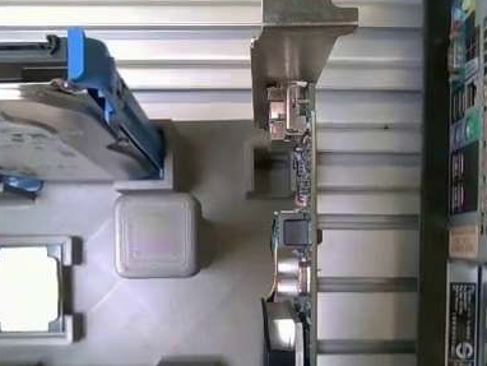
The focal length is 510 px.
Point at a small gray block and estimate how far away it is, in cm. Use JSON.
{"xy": [154, 235], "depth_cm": 17.0}
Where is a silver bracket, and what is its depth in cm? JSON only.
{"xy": [298, 15], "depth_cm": 12.5}
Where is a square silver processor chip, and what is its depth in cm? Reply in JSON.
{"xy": [26, 291], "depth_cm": 29.4}
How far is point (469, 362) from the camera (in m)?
0.29
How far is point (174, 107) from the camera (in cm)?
31.5
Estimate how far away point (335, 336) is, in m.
0.32
